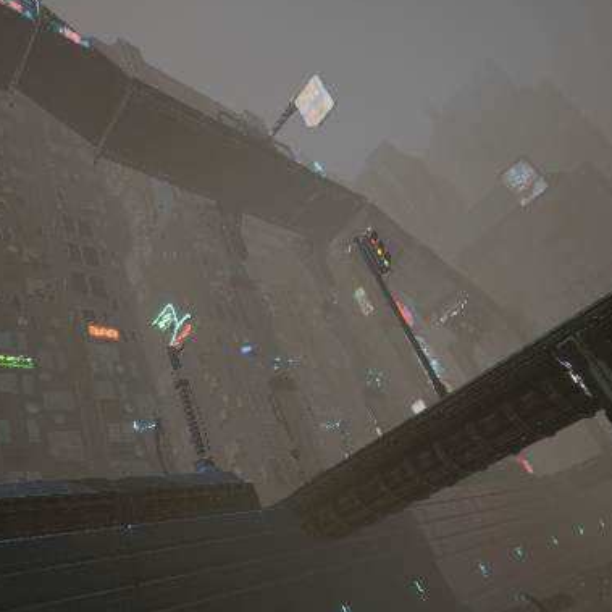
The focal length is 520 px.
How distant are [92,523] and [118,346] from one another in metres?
19.8

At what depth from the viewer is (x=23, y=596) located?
12502 millimetres

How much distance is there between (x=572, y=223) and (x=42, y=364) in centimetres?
7063

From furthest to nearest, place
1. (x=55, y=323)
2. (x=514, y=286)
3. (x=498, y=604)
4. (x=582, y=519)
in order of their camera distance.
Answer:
(x=514, y=286)
(x=582, y=519)
(x=55, y=323)
(x=498, y=604)

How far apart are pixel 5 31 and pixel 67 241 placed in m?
12.8

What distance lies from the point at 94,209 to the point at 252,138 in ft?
49.3

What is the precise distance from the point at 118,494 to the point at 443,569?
18.2 metres

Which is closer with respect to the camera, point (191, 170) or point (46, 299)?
point (46, 299)

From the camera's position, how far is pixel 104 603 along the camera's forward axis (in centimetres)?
1382

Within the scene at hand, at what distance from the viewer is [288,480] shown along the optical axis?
36.7 meters

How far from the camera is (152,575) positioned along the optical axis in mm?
15416

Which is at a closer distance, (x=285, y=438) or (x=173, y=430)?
(x=285, y=438)

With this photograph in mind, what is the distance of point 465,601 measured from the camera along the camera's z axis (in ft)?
86.7

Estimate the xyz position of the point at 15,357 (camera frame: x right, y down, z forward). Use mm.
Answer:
(-16700, 2948, 27778)

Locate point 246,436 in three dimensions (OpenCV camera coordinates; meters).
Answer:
(-4.68, 10.09, 38.43)

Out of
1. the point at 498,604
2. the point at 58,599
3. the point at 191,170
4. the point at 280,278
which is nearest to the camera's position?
the point at 58,599

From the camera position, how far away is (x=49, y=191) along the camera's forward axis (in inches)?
1578

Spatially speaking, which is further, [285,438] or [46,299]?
[285,438]

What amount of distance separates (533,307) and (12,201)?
70436 millimetres

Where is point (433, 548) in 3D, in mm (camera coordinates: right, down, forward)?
(6621, 12808, 26752)

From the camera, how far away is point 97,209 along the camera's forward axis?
146ft

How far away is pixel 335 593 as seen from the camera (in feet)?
67.1

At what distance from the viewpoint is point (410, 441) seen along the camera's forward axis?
18.4 meters
